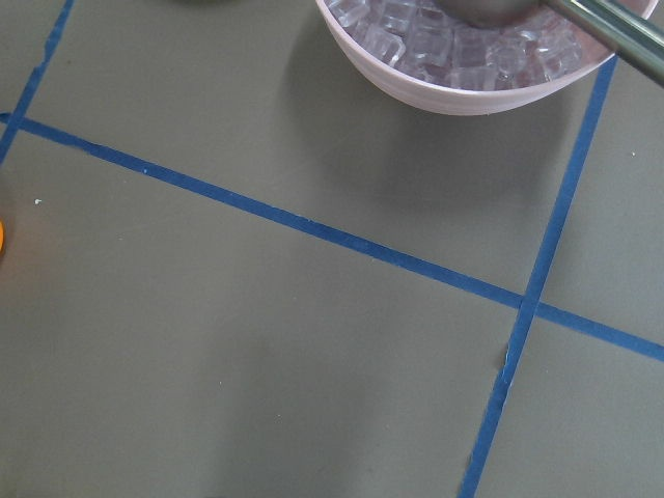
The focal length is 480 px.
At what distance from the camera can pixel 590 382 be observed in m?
0.31

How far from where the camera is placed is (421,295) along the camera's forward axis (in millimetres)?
328

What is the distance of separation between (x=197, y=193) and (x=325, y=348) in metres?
0.14

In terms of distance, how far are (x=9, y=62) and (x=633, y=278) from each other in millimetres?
485

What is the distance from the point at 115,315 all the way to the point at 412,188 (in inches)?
9.00

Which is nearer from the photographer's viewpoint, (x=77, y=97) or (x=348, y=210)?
(x=348, y=210)

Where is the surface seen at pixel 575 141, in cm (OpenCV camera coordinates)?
(16.9, -7.4, 33.6)

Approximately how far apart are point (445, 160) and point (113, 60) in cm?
26.2

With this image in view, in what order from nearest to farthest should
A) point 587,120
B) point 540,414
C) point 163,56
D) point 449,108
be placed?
point 449,108, point 540,414, point 587,120, point 163,56

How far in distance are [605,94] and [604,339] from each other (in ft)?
0.56

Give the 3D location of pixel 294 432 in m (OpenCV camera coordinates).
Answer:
(-0.026, 0.124, 0.322)

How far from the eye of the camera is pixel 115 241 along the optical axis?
0.35 meters

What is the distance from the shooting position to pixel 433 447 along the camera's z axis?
315 millimetres

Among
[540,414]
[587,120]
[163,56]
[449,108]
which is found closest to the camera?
[449,108]

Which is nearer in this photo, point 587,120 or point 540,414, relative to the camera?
point 540,414

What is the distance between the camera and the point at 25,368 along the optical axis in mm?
339

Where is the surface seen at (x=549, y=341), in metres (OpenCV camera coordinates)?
(0.144, 0.063, 0.319)

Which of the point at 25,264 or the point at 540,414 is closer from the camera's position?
the point at 540,414

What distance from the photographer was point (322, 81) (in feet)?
1.16

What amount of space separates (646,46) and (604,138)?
0.378ft

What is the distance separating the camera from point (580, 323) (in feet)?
1.05

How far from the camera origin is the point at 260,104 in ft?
1.16

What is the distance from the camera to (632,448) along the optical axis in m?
0.31
